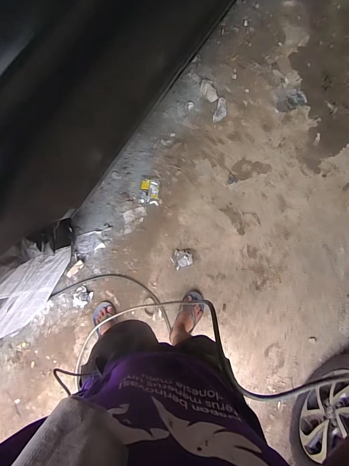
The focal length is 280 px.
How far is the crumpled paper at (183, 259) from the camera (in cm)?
147.2
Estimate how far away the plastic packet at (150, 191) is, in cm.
155.3
